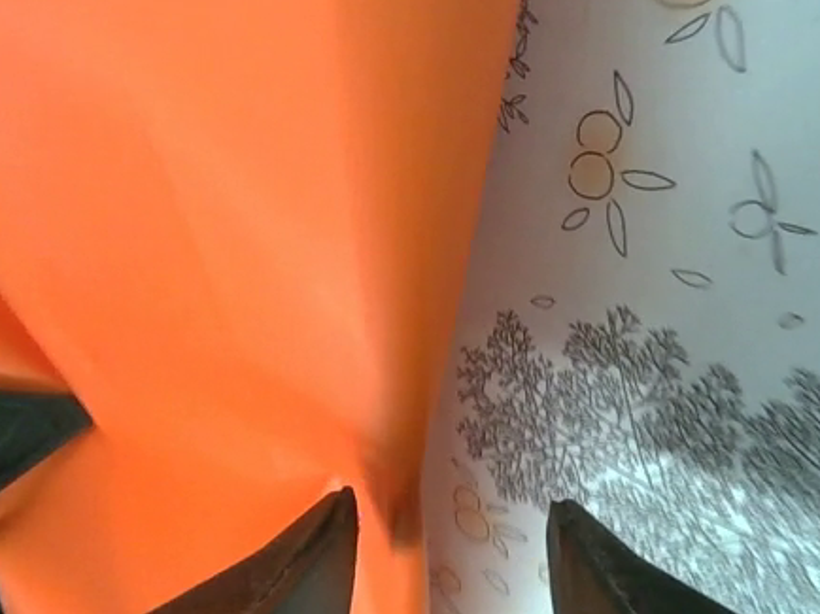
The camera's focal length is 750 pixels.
**Question:** If the fingertips moved straight toward the leaf seen at (x=730, y=34) and could travel 55 mm, would they fall short of it?
**Answer:** yes

**Question:** Should the gripper move right or left so that it ends up farther from the orange paper seen at (x=187, y=189)?
**Answer:** right

**Question:** To end up at the leaf seen at (x=730, y=34), does the orange paper seen at (x=187, y=189) have to move farther from the camera or closer to it?
**Answer:** closer

